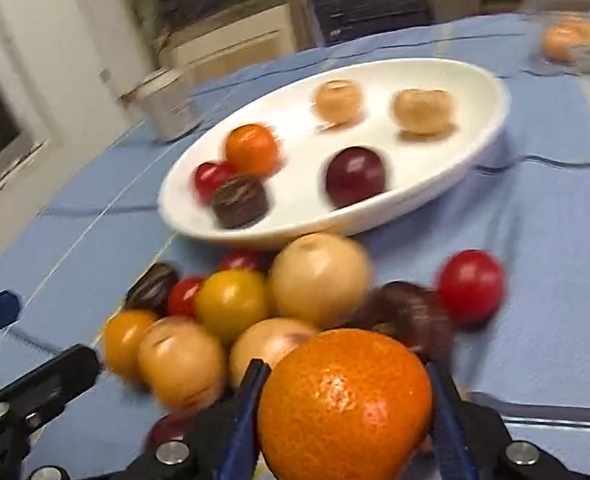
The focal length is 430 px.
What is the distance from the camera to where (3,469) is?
9.2cm

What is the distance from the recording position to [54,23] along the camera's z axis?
1.238 metres

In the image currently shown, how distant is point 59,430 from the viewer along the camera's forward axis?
0.214 meters

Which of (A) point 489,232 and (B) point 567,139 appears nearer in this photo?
(A) point 489,232

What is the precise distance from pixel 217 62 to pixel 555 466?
63.20 inches

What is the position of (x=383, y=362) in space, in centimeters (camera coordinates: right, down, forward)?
(2.1, 2.9, 9.9)

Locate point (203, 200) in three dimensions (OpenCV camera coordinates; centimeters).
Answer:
(-6.8, -2.9, 31.3)

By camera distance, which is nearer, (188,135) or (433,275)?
(433,275)

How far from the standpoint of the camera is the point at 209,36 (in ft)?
4.689

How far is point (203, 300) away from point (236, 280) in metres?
0.018

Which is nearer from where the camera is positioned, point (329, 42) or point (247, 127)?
point (247, 127)

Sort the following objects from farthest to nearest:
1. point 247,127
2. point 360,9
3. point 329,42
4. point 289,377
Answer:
point 329,42 > point 360,9 > point 247,127 > point 289,377

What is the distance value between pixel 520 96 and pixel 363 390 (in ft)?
1.041

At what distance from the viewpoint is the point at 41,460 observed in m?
0.199

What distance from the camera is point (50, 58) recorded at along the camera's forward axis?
1259 millimetres

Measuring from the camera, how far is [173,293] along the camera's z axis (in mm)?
226

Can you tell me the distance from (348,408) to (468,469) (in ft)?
0.099

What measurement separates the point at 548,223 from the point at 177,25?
1.787 metres

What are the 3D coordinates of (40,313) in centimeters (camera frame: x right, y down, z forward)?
(-22.7, 6.0, 33.2)

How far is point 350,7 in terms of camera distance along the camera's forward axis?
1.277 meters

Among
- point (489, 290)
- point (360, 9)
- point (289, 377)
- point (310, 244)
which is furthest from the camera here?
point (360, 9)

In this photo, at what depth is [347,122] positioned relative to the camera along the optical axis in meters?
0.358

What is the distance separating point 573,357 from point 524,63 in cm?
33.7
